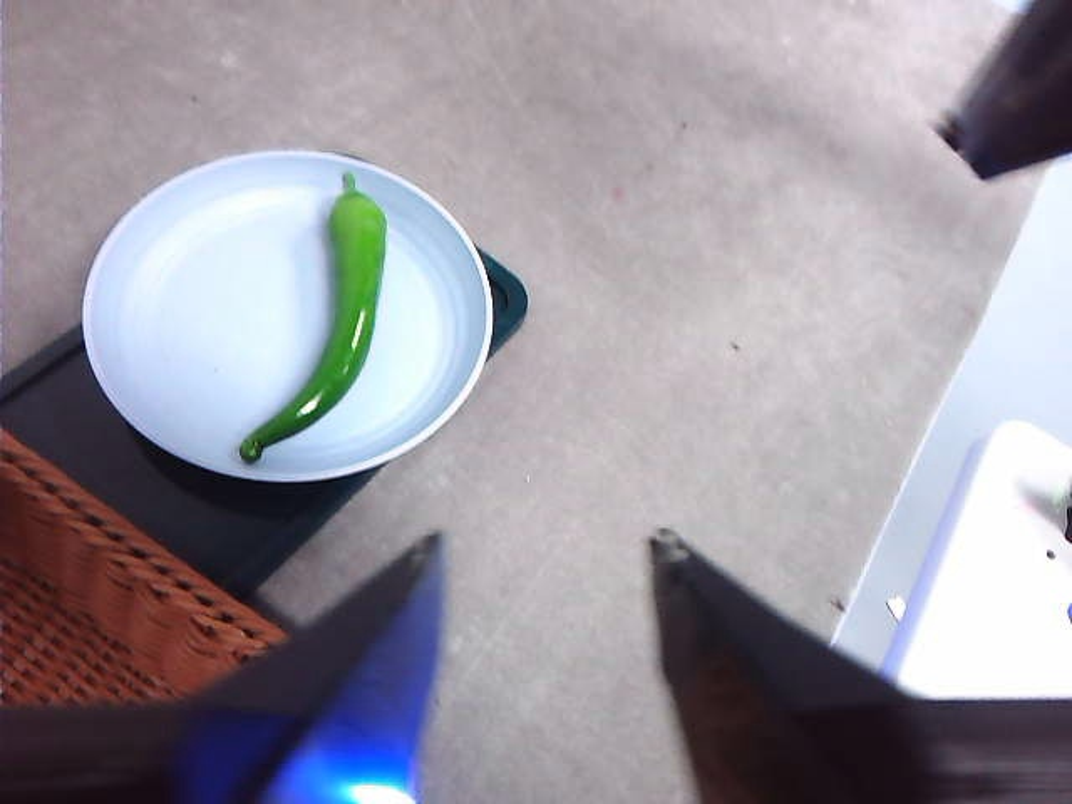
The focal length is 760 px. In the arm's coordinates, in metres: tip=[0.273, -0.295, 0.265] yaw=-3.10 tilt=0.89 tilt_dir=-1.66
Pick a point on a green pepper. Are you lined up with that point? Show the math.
Green pepper: pixel (355, 225)
Where the gripper would land if it went straight down: (463, 730)
Gap right in the picture ≈ -0.075 m
Gap up in the picture ≈ 0.254 m
Picture right, in the arm's axes = (cos(yaw), sin(yaw)) = (cos(-3.10), sin(-3.10)) = (-0.999, -0.042)
Picture up, in the arm's axes = (-sin(yaw), cos(yaw)) = (0.042, -0.999)
Move = gap right × picture right + gap up × picture up = -0.075 × (-0.999, -0.042) + 0.254 × (0.042, -0.999) = (0.086, -0.251) m
Target = tip + move = (0.273, -0.295) + (0.086, -0.251) = (0.359, -0.546) m
Length of the move = √(0.086² + (-0.251)²) = 0.265 m
Lined up (within 0.02 m)? 0.265 ≥ 0.02, so no
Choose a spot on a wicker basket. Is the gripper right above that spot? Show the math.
Wicker basket: pixel (109, 620)
Where the gripper would land if it went straight down: (463, 730)
Gap right in the picture ≈ -0.151 m
Gap up in the picture ≈ 0.038 m
Picture right, in the arm's axes = (cos(yaw), sin(yaw)) = (cos(-3.10), sin(-3.10)) = (-0.999, -0.042)
Picture up, in the arm's axes = (-sin(yaw), cos(yaw)) = (0.042, -0.999)
Move = gap right × picture right + gap up × picture up = -0.151 × (-0.999, -0.042) + 0.038 × (0.042, -0.999) = (0.152, -0.032) m
Target = tip + move = (0.273, -0.295) + (0.152, -0.032) = (0.425, -0.327) m
Length of the move = √(0.152² + (-0.032)²) = 0.155 m
Lined up (within 0.02 m)? 0.155 ≥ 0.02, so no
